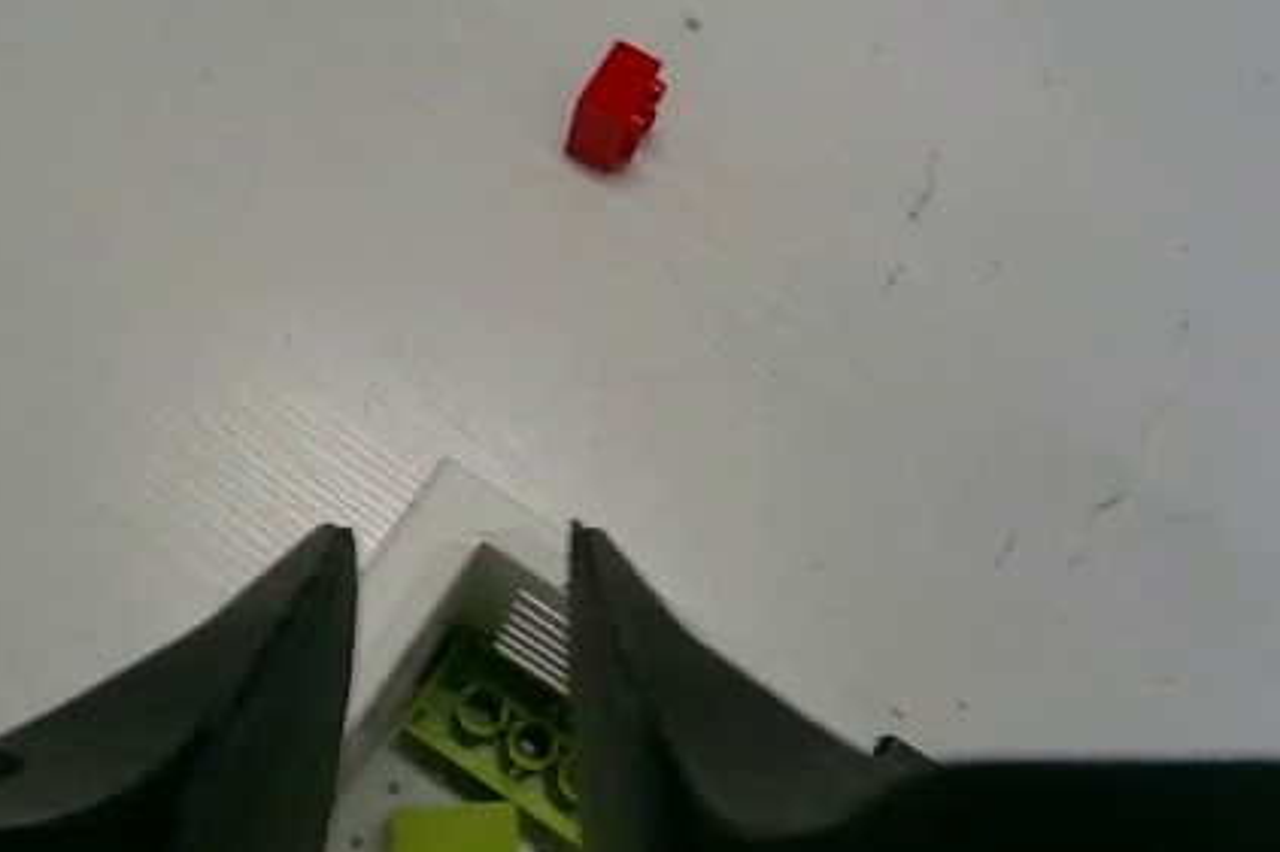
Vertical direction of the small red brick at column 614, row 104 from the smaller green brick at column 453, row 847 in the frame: up
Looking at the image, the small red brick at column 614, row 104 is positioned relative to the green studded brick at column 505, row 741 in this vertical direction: up.
